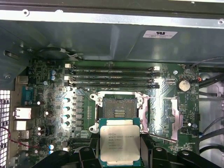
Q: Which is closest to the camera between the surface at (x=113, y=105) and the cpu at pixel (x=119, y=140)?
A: the cpu at pixel (x=119, y=140)
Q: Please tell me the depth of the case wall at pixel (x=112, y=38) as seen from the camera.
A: 15.2 cm
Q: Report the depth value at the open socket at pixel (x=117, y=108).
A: 24.0 cm
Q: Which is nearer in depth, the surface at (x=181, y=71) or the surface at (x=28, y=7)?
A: the surface at (x=28, y=7)
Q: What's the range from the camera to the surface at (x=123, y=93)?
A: 24.4 cm
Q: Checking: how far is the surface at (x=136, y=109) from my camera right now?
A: 24.0 cm
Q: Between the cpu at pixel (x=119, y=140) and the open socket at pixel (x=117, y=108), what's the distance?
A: 9.8 cm
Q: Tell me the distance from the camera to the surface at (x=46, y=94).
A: 24.1 cm
